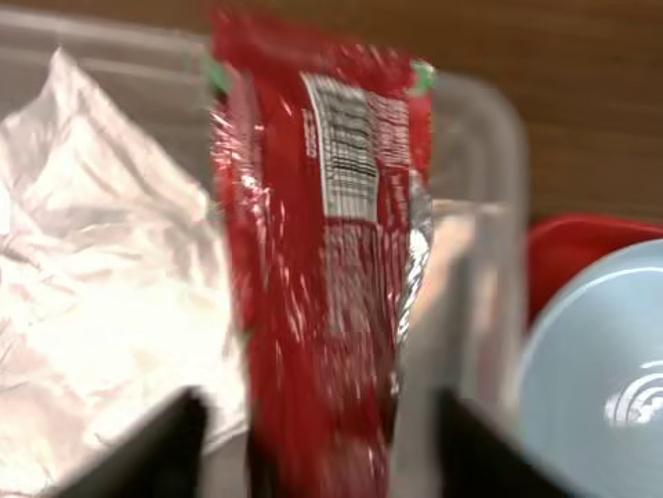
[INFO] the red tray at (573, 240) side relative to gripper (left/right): Right.
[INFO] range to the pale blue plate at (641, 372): 233 mm.
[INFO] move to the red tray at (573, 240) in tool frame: Right 132 mm / down 25 mm / forward 140 mm.
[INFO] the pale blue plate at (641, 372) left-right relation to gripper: Right.
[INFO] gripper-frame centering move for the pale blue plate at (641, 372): Right 169 mm / down 88 mm.
